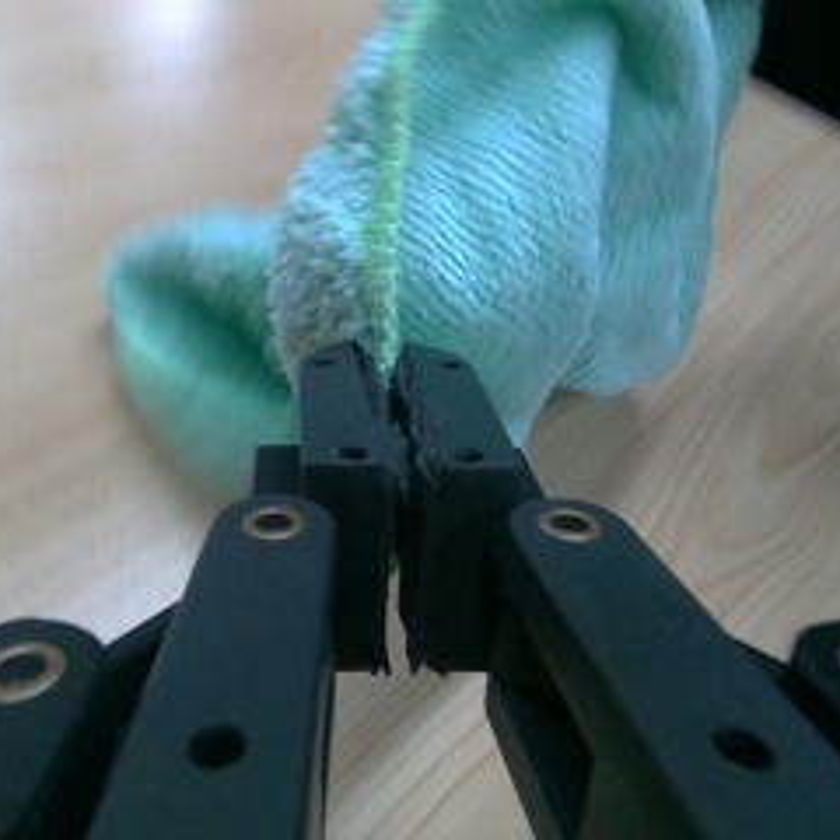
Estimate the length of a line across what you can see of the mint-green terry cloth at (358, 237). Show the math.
Real size ≈ 16.2 cm
Endpoints: (106, 282), (713, 176)
Apparent size = √((713 - 106)² + (282 - 176)²) = 616 px
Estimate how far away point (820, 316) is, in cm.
30.5
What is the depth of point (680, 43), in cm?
15.7
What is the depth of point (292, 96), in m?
0.342
